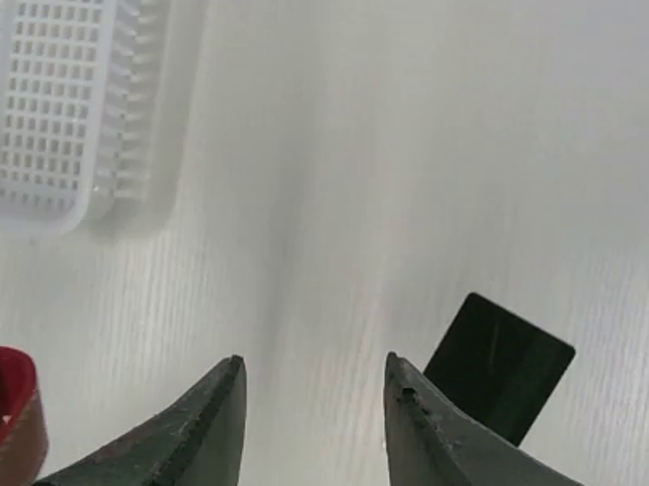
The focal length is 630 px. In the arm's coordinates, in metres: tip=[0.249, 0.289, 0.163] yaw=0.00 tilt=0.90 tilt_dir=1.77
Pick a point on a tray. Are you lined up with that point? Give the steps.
Tray: pixel (58, 105)
Going straight down, the gripper lands at: (393, 332)
Error right in the picture: about -0.171 m
Error up in the picture: about 0.112 m
Picture right, in the arm's axes = (cos(yaw), sin(yaw)) = (cos(0.00), sin(0.00)) = (1.000, 0.000)
Picture up, in the arm's axes = (-sin(yaw), cos(yaw)) = (0.000, 1.000)
Move = error right * picture right + error up * picture up = -0.171 * (1.000, 0.000) + 0.112 * (0.000, 1.000) = (-0.171, 0.112) m
Target = tip + move = (0.249, 0.289) + (-0.171, 0.112) = (0.078, 0.401) m
Distance to move = sqrt((-0.171)^2 + 0.112^2) = 0.204 m
Lined up (within 0.02 m)? 0.204 >= 0.02, so no
